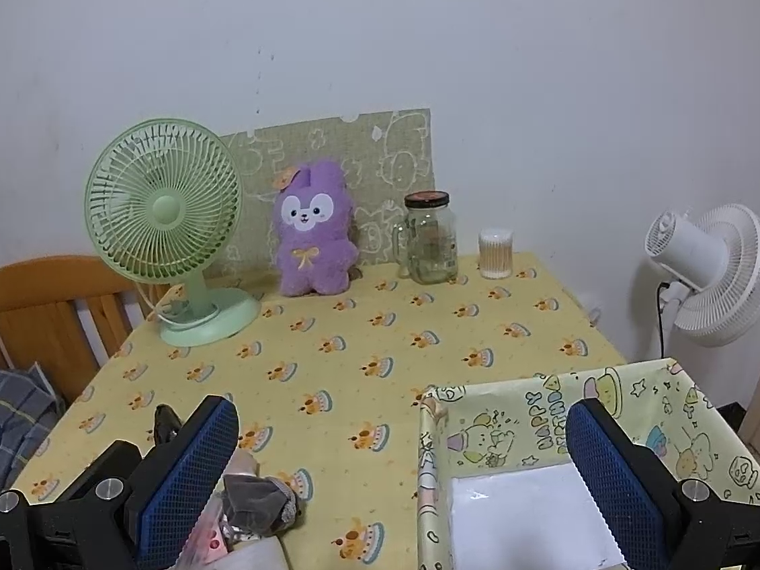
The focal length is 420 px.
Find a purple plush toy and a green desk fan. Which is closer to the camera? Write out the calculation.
Purple plush toy: pixel (312, 211), depth: about 65.5 cm
Green desk fan: pixel (162, 187), depth: about 43.6 cm
Depths: 43.6 < 65.5
Answer: green desk fan
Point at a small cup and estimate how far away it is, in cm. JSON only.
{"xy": [495, 241], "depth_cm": 65.2}
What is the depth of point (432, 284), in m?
0.675
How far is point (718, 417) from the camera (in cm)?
19.6
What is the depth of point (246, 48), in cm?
61.0
